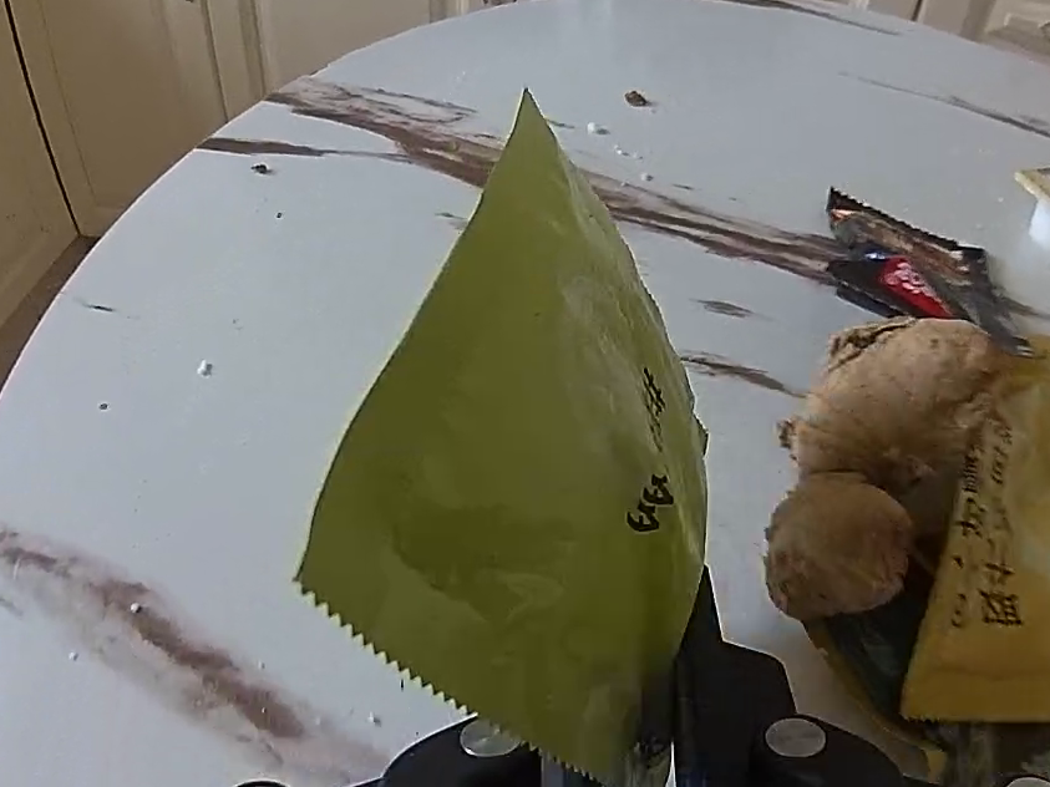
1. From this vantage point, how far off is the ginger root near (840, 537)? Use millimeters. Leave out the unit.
147
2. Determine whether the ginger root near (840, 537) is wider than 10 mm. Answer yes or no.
yes
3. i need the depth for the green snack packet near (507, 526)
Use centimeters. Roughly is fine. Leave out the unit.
7
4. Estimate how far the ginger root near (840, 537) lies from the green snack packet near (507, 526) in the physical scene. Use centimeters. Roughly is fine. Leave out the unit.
10
